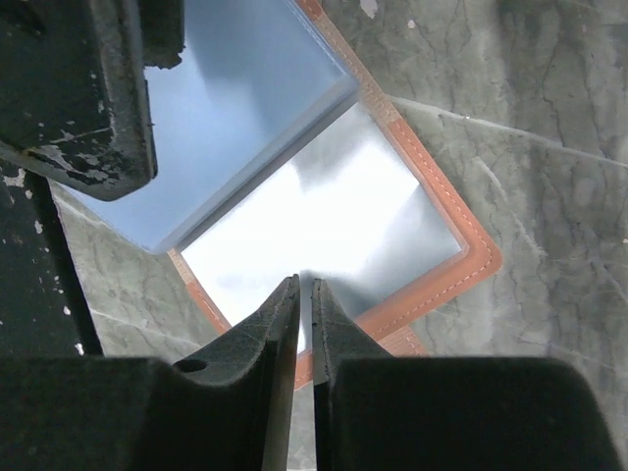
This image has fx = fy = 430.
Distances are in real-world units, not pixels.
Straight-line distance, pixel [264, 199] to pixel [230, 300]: 4 cm.
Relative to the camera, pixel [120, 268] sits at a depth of 18 cm.
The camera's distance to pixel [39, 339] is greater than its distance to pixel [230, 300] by 4 cm.
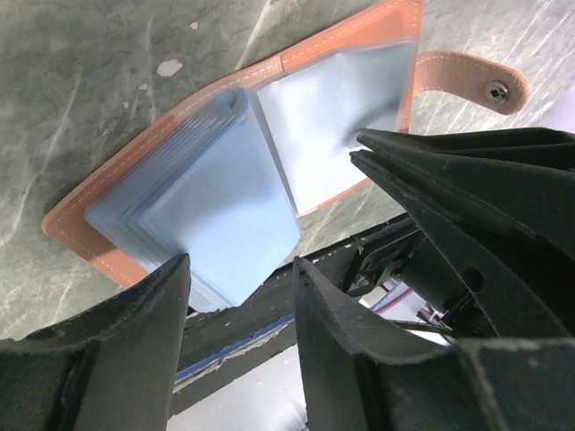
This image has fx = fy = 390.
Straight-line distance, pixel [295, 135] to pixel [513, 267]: 9 cm.
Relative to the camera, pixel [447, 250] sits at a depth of 15 cm.
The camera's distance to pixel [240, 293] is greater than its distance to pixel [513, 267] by 7 cm.
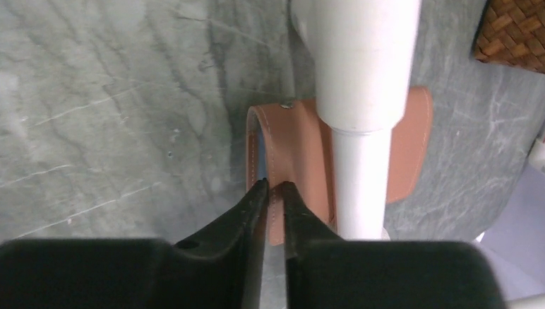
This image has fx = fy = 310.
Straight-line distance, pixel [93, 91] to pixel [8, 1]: 3 cm.
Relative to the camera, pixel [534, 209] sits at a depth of 48 cm.
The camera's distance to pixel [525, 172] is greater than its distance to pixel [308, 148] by 34 cm.
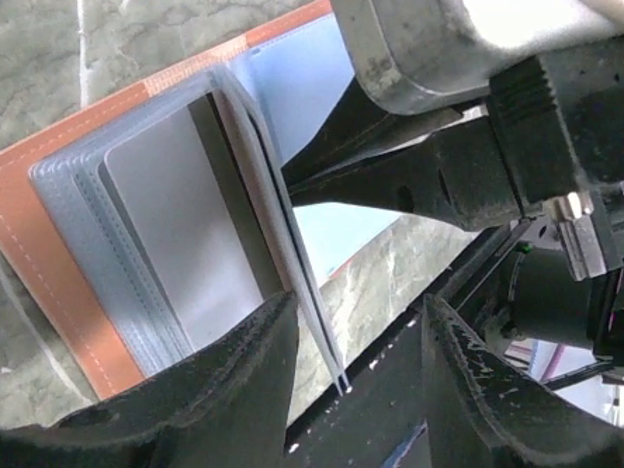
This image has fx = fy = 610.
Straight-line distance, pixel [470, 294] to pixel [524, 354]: 12 cm.
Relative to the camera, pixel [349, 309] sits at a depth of 28 cm.
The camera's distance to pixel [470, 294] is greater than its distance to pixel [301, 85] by 12 cm.
